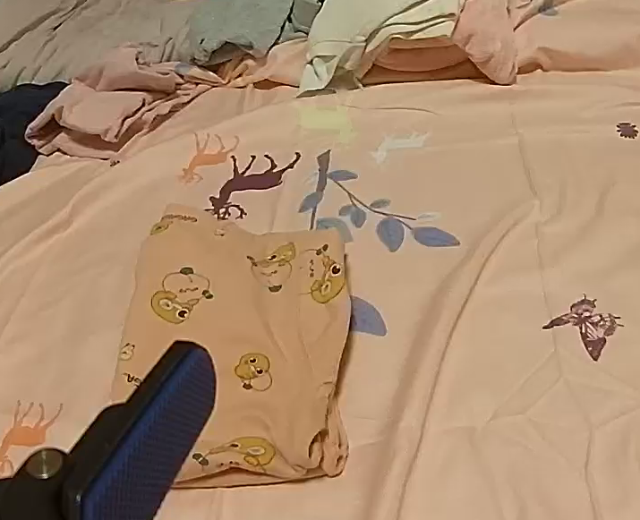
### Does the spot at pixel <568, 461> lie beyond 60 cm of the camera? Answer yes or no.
No.

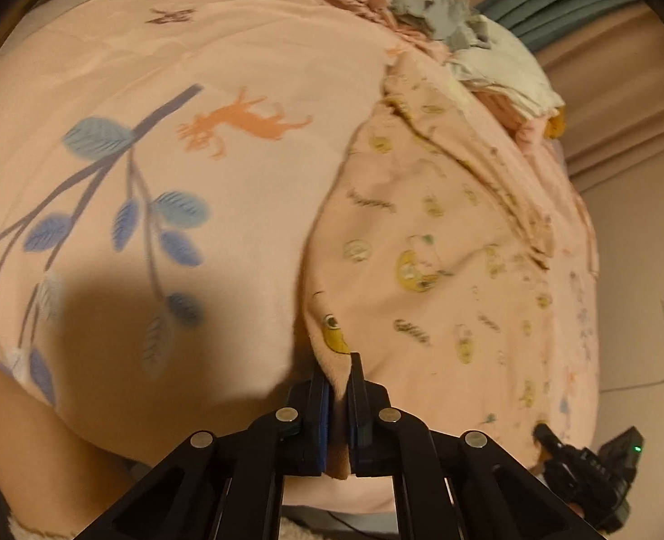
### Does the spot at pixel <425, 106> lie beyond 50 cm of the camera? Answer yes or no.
No.

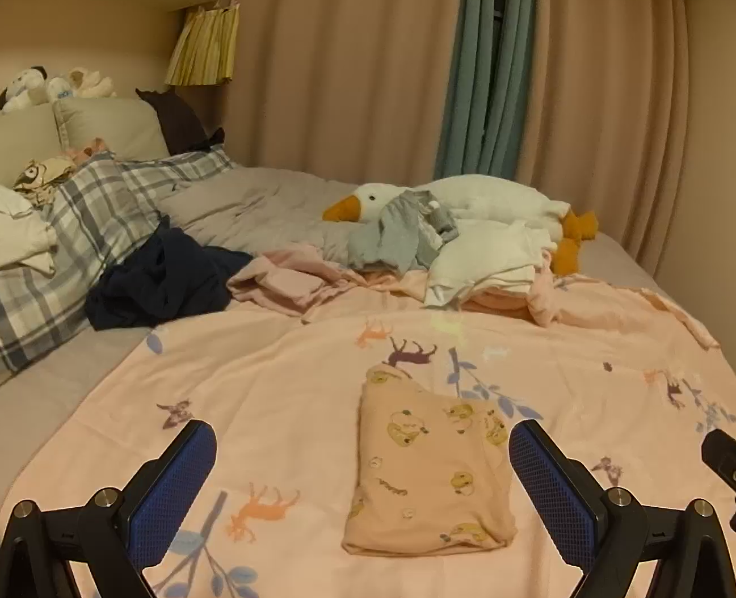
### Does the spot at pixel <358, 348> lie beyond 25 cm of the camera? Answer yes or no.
Yes.

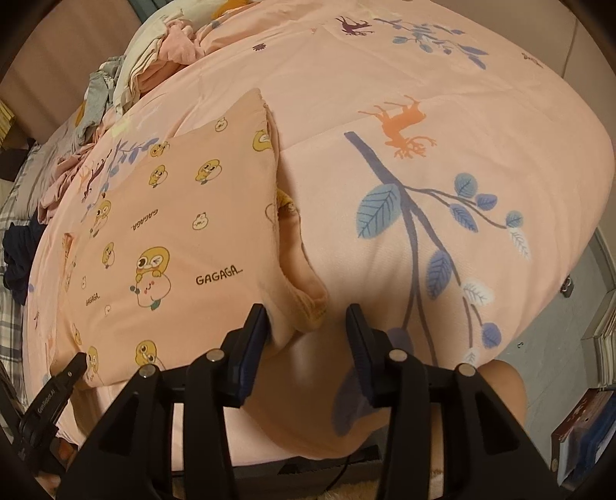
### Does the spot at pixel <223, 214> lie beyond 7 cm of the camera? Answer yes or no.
Yes.

